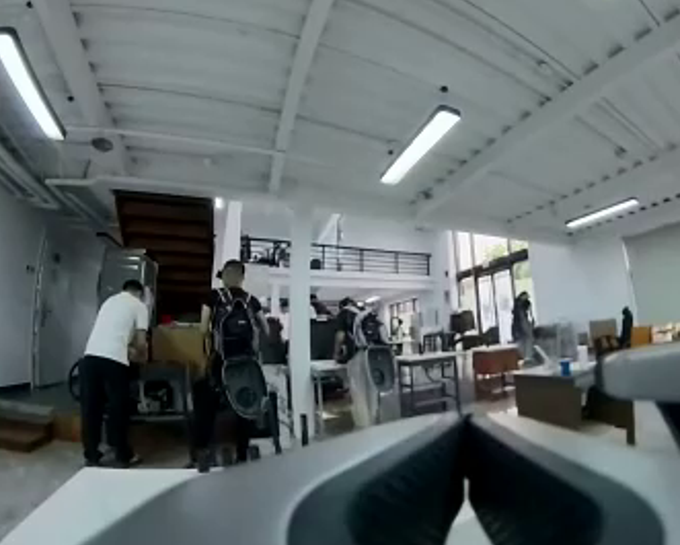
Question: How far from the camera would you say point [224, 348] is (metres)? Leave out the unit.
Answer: 2.35

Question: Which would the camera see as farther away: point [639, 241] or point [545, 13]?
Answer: point [639, 241]

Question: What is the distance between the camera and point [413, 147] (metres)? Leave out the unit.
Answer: 2.32

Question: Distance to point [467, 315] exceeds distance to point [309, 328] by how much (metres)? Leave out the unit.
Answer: 1.11

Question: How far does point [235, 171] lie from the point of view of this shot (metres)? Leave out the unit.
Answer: 3.50

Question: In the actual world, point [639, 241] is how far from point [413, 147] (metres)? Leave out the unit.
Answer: 4.38

